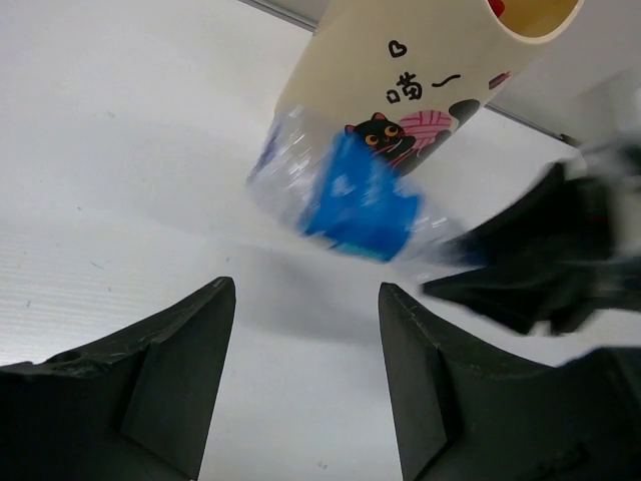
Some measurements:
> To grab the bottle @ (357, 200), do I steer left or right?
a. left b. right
b
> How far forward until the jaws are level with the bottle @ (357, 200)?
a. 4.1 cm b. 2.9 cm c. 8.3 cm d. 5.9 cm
c
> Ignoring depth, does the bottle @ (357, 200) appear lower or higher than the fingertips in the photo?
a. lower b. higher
b
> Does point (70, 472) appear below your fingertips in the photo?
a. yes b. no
a
